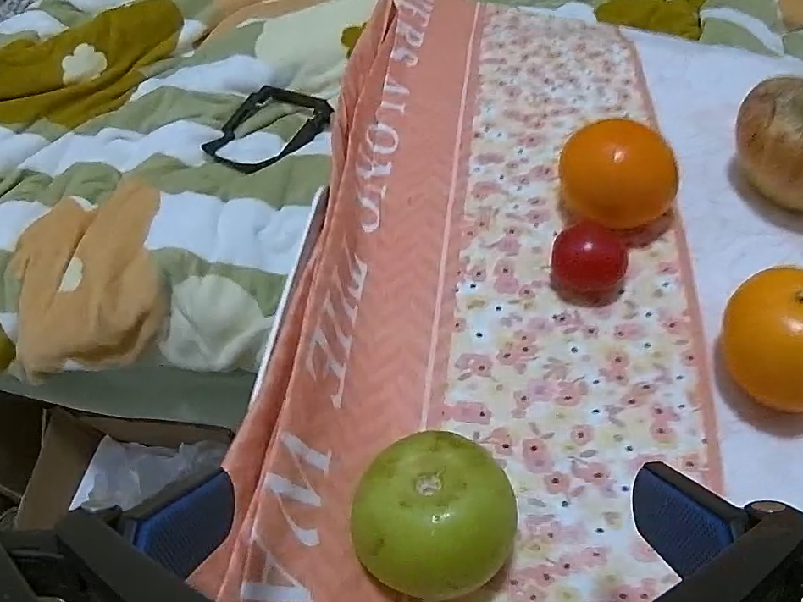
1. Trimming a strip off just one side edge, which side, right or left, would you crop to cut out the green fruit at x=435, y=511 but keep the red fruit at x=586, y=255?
Left.
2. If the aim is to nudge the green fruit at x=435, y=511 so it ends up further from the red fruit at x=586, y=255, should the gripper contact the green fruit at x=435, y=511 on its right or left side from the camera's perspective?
Right.
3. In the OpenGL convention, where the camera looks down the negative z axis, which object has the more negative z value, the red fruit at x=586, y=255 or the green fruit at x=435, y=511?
The red fruit.
